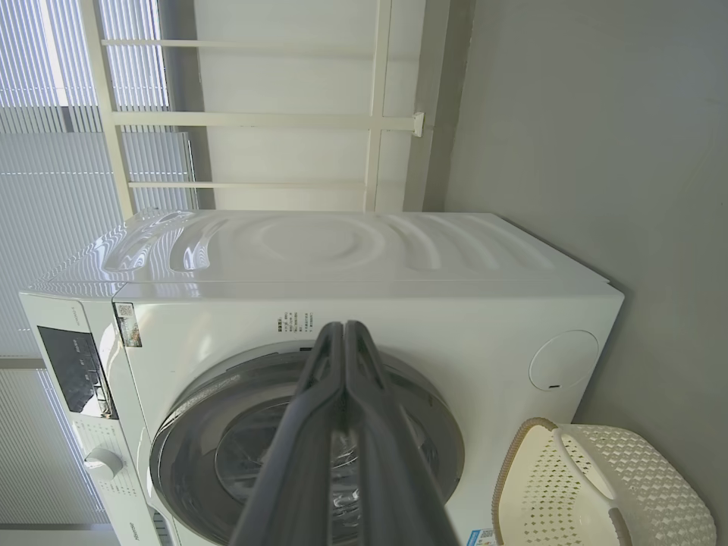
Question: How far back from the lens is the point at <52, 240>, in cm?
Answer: 110.7 cm.

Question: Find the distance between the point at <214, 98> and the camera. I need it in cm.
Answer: 101.7 cm.

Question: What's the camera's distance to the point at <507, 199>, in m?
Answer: 0.862 m.

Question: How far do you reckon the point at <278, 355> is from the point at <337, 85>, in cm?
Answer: 89.1 cm.

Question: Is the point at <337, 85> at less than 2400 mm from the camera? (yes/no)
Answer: Yes.

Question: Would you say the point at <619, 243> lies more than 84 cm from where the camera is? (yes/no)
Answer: No.

